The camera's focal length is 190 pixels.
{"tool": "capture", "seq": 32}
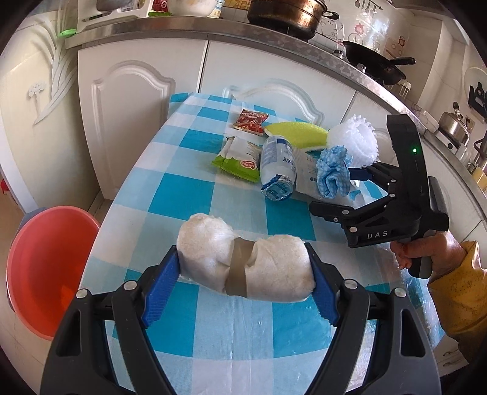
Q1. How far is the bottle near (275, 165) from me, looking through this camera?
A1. 19.3cm

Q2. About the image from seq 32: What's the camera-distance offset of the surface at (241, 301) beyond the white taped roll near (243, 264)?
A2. 2.7cm

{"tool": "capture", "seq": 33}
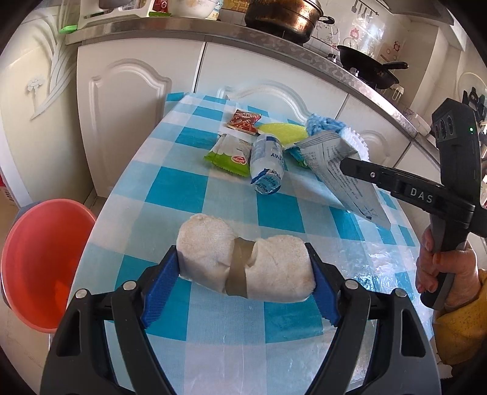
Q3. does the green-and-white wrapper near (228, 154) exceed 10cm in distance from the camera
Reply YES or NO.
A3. YES

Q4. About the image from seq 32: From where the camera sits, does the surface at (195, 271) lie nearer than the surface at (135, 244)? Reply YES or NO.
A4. YES

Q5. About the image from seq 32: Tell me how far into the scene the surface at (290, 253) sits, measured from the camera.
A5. 9.5cm

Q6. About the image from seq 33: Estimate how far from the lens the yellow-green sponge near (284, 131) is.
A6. 30.5cm

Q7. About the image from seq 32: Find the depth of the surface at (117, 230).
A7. 13.1cm

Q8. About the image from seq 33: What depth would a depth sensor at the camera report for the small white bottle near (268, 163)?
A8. 19.8cm

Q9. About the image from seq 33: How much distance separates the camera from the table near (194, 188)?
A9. 19.0cm

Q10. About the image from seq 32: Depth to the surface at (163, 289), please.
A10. 7.8cm

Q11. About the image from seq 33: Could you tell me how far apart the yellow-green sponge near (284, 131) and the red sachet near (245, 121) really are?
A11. 7.2cm

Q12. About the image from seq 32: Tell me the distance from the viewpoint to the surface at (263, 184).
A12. 19.3cm

